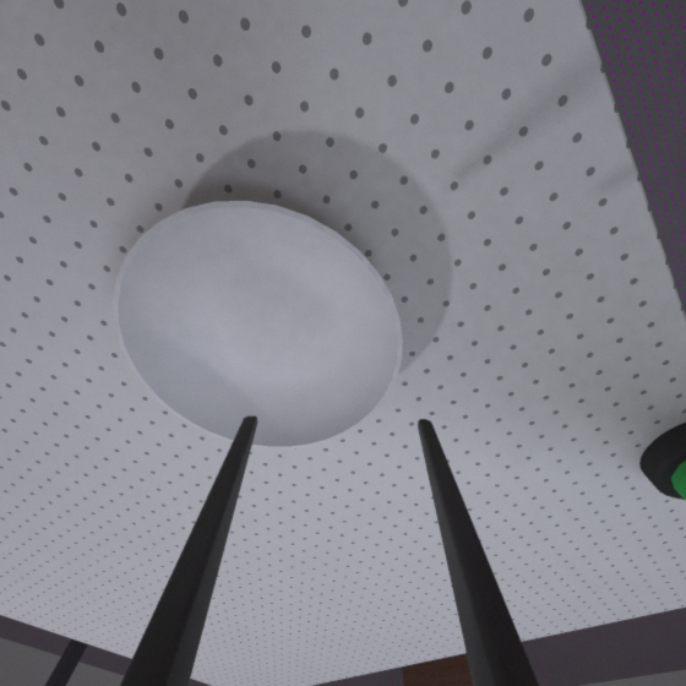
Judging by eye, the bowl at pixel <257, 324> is 234 mm from the camera.
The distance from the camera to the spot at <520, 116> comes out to 169 mm.
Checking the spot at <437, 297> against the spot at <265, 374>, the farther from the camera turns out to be the spot at <265, 374>.
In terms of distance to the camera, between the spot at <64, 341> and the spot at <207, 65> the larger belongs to the spot at <64, 341>.
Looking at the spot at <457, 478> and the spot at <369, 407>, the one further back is the spot at <457, 478>.
